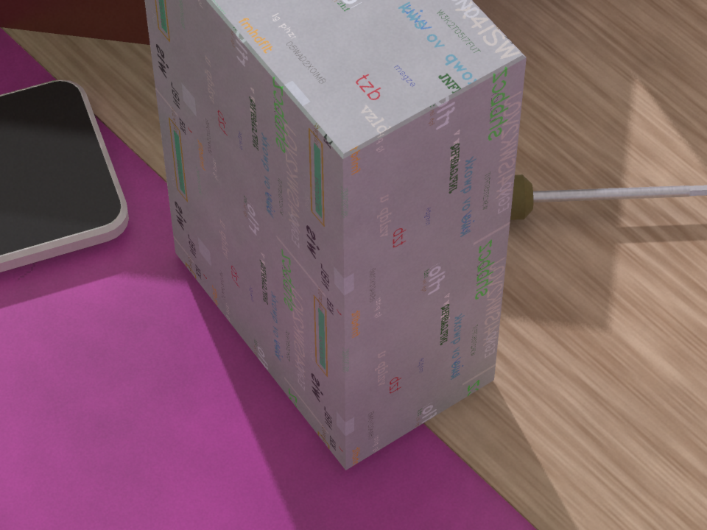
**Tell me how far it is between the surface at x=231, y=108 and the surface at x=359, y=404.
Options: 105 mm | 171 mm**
105 mm

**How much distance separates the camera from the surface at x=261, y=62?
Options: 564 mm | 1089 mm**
564 mm

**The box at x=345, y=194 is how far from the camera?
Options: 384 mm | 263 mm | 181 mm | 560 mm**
560 mm

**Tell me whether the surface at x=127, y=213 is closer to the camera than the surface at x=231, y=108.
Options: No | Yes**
No

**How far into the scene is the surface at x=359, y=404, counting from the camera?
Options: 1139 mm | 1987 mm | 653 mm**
653 mm

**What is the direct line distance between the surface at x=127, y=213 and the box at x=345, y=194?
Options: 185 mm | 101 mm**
185 mm

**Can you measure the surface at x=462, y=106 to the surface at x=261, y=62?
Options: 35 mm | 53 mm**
53 mm

